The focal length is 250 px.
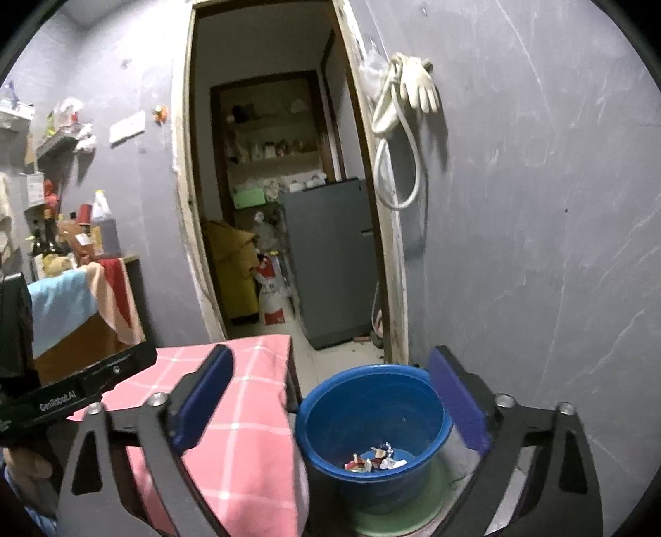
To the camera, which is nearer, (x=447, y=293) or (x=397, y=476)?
(x=397, y=476)

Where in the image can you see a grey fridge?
[331, 256]

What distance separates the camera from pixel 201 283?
831mm

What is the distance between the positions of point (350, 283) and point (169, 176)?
98.3 cm

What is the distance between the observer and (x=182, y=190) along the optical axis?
745mm

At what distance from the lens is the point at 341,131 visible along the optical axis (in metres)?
1.695

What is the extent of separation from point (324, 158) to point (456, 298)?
1.642 m

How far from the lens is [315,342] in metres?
1.360

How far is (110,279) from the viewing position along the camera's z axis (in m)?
0.541

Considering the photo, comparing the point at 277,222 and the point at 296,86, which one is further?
the point at 296,86

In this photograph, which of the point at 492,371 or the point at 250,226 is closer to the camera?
the point at 492,371

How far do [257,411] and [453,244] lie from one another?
2.334ft

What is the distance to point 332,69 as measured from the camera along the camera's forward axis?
145.3 centimetres

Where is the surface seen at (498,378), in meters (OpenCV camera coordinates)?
(0.495, 0.300, 0.572)

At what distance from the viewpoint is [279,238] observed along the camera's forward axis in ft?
5.735

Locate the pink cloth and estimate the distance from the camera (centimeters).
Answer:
[248,413], 29.4 centimeters

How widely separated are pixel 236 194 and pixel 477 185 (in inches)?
67.79

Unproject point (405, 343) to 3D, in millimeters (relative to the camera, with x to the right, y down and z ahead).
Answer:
(328, 288, 1017)

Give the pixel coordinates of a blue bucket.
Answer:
[372, 492]

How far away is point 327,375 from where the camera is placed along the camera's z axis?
1.158 meters
